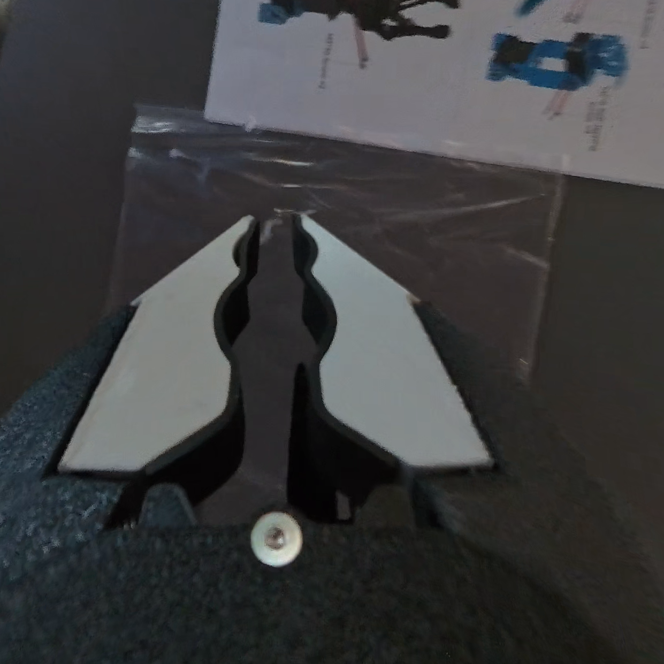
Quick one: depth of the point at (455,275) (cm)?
18.2 cm
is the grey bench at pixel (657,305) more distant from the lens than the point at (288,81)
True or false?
true
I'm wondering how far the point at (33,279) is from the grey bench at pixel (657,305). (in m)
0.258 m
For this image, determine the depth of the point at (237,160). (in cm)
16.5 cm
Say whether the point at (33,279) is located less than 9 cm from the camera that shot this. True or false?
false
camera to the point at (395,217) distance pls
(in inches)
6.9 in
